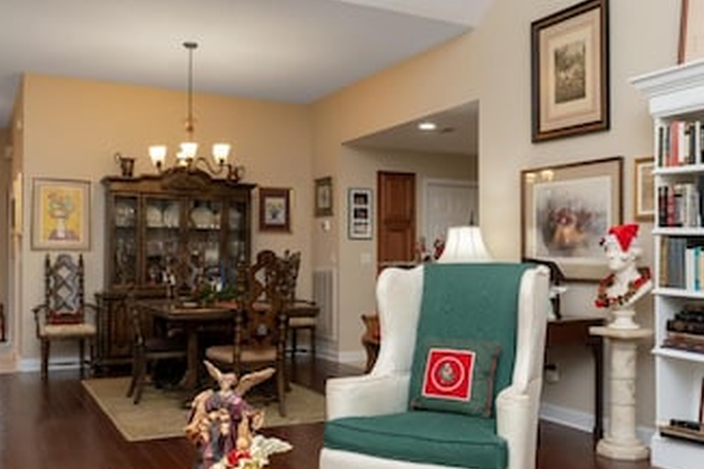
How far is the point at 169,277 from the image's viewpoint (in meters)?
7.28

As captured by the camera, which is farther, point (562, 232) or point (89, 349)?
point (89, 349)

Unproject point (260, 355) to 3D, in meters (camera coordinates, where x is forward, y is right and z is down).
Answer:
(5.18, -0.63, 0.85)

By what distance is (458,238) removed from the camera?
15.5ft

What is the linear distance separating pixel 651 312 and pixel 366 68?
3.73 meters

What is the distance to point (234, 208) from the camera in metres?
7.92

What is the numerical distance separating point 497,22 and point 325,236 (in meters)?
3.33

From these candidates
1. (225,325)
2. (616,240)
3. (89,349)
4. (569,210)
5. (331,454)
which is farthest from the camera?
(89,349)

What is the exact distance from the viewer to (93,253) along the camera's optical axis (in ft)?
24.7

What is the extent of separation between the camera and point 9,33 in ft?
19.9

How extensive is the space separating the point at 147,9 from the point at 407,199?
3653mm

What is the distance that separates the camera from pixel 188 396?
564 cm

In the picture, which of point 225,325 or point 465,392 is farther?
point 225,325

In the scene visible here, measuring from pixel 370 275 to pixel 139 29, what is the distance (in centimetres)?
343

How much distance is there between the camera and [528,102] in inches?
206

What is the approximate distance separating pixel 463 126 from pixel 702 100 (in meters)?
3.44

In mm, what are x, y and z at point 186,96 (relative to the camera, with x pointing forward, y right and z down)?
(7924, -1692, -1412)

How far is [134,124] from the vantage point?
25.3ft

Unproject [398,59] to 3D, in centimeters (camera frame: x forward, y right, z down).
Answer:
(674, 42, -154)

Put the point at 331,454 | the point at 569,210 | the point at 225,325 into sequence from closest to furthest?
the point at 331,454 → the point at 569,210 → the point at 225,325

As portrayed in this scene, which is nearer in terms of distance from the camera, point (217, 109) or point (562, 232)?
point (562, 232)

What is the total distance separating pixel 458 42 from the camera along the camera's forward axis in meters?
6.00

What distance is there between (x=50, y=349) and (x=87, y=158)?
190 cm
